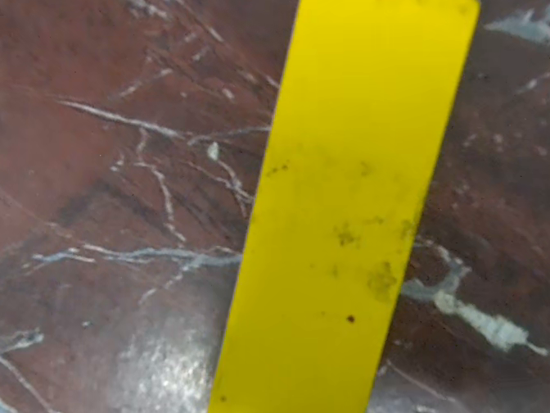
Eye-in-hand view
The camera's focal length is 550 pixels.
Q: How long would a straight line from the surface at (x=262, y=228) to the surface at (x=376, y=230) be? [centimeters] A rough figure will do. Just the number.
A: 2
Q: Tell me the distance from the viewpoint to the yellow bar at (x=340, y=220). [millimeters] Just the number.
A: 99
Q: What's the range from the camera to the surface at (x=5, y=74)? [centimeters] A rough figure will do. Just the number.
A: 12
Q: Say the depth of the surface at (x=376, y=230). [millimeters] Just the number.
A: 99
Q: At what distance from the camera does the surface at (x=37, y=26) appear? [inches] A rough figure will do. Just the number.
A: 5
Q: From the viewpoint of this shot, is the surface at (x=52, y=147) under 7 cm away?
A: nope
